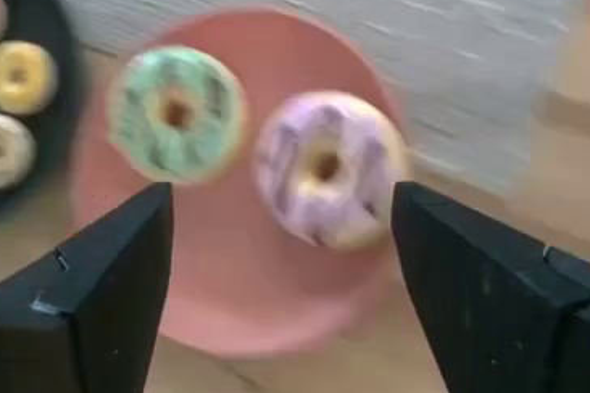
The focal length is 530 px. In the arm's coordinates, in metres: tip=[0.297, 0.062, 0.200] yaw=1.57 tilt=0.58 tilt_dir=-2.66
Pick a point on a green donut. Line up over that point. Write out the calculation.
Green donut: pixel (178, 113)
Where the gripper would land: (359, 207)
Error right in the picture ≈ -0.105 m
Error up in the picture ≈ 0.054 m
Picture right, in the arm's axes = (cos(yaw), sin(yaw)) = (cos(1.57), sin(1.57)) = (0.001, 1.000)
Picture up, in the arm's axes = (-sin(yaw), cos(yaw)) = (-1.000, 0.001)
Move = error right × picture right + error up × picture up = -0.105 × (0.001, 1.000) + 0.054 × (-1.000, 0.001) = (-0.054, -0.105) m
New position = tip + move = (0.297, 0.062) + (-0.054, -0.105) = (0.243, -0.043) m
Distance to move = √((-0.054)² + (-0.105)²) = 0.118 m
Already lined up (within 0.02 m)? 0.118 ≥ 0.02, so no
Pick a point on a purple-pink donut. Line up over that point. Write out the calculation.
Purple-pink donut: pixel (326, 166)
Where the gripper would land: (359, 207)
Error right in the picture ≈ -0.018 m
Error up in the picture ≈ 0.022 m
Picture right, in the arm's axes = (cos(yaw), sin(yaw)) = (cos(1.57), sin(1.57)) = (0.001, 1.000)
Picture up, in the arm's axes = (-sin(yaw), cos(yaw)) = (-1.000, 0.001)
Move = error right × picture right + error up × picture up = -0.018 × (0.001, 1.000) + 0.022 × (-1.000, 0.001) = (-0.022, -0.018) m
New position = tip + move = (0.297, 0.062) + (-0.022, -0.018) = (0.275, 0.044) m
Distance to move = √((-0.022)² + (-0.018)²) = 0.028 m
Already lined up (within 0.02 m)? 0.028 ≥ 0.02, so no
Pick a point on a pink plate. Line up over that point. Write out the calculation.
Pink plate: pixel (216, 269)
Where the gripper would land: (359, 207)
Error right in the picture ≈ -0.088 m
Error up in the picture ≈ -0.039 m
Picture right, in the arm's axes = (cos(yaw), sin(yaw)) = (cos(1.57), sin(1.57)) = (0.001, 1.000)
Picture up, in the arm's axes = (-sin(yaw), cos(yaw)) = (-1.000, 0.001)
Move = error right × picture right + error up × picture up = -0.088 × (0.001, 1.000) + (-0.039) × (-1.000, 0.001) = (0.039, -0.088) m
New position = tip + move = (0.297, 0.062) + (0.039, -0.088) = (0.336, -0.026) m
Distance to move = √(0.039² + (-0.088)²) = 0.096 m
Already lined up (within 0.02 m)? 0.096 ≥ 0.02, so no
